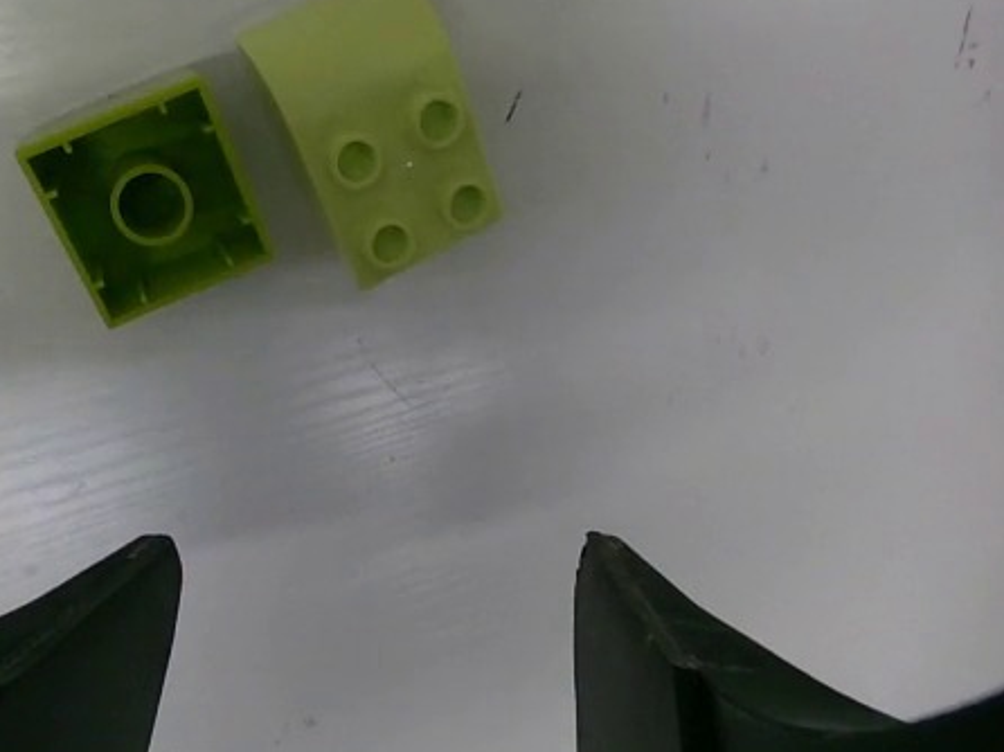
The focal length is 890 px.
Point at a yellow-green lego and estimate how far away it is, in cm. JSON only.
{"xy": [361, 75], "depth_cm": 14.9}
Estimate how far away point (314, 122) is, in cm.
15.0
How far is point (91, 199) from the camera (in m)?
0.146
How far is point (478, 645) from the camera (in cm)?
24.4
